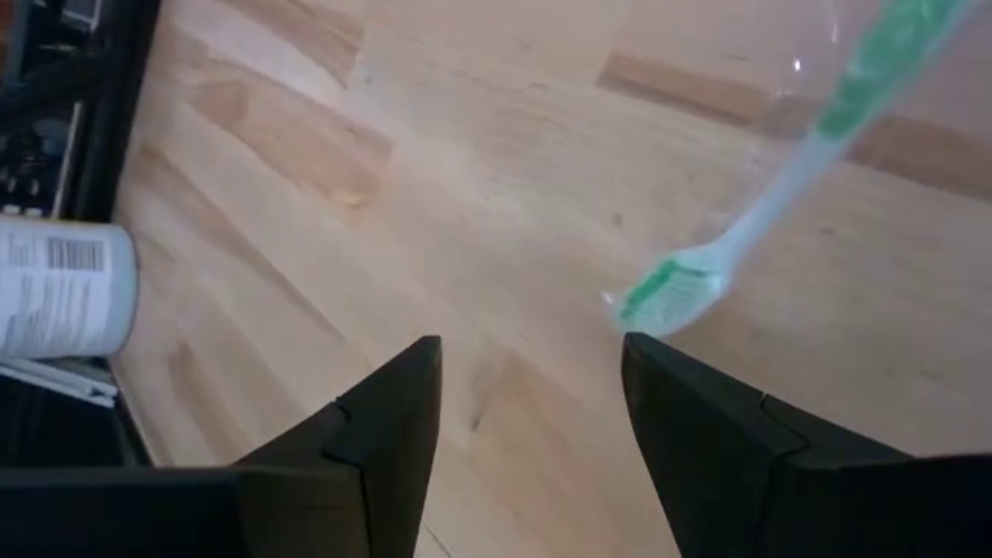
Getting the fingertips onto the green toothbrush @ (x=684, y=287) requires moving 0.04 meters to the right, 0.01 meters up and 0.03 meters forward.
